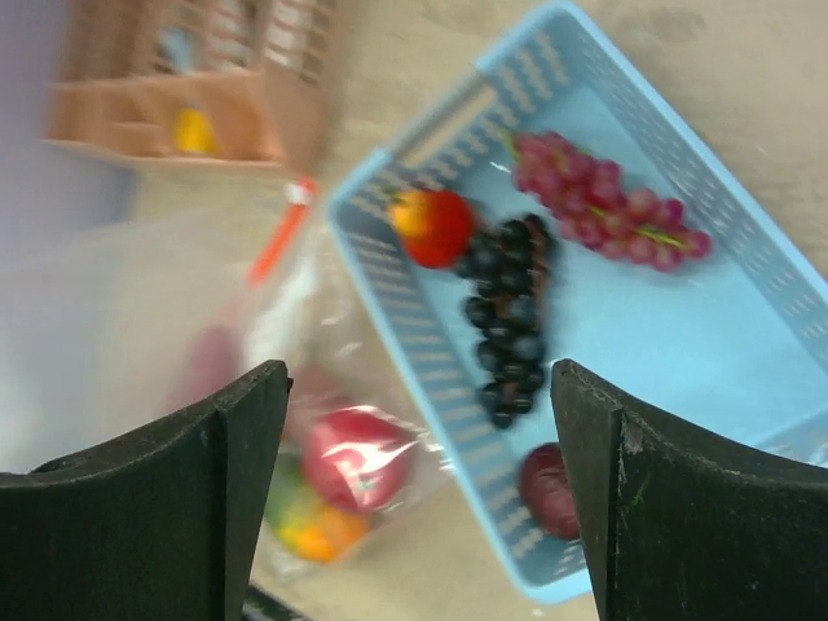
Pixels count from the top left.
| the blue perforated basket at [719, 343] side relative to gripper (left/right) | right |
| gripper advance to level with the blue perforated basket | 102 millimetres |
